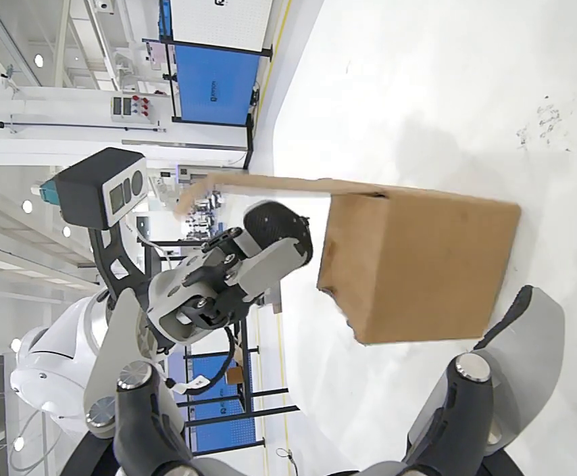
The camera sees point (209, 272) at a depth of 232 millimetres.
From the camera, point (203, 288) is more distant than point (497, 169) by 39 millimetres.
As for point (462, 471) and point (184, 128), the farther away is point (184, 128).
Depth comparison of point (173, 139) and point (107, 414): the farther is point (173, 139).
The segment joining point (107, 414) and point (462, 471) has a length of 85 millimetres.
